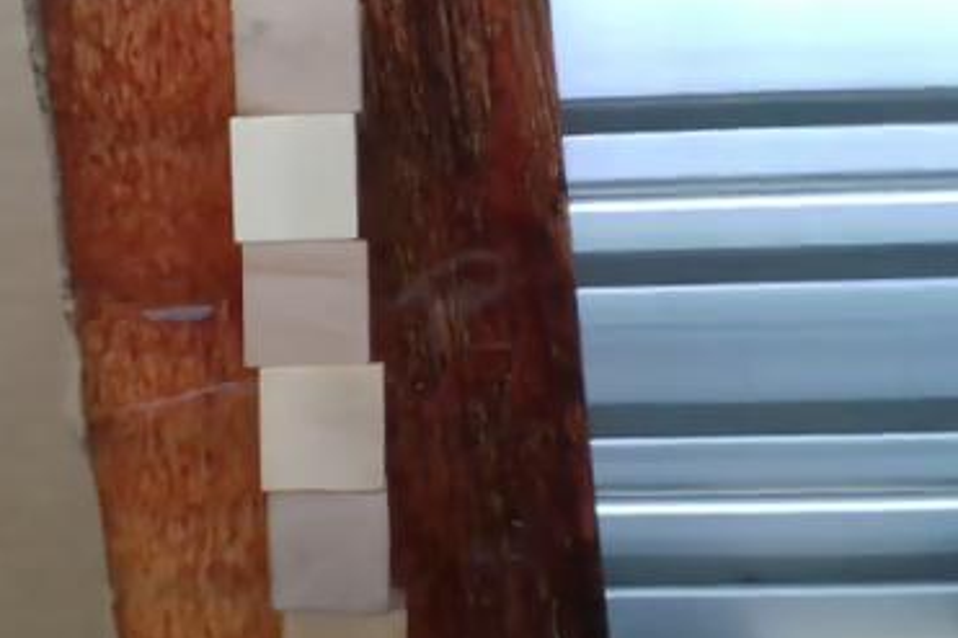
The estimated width of the small pale wooden block at <321, 399> is 2.9 cm.
The distance from the camera to the small pale wooden block at <321, 399> comes out to 27.5 cm.
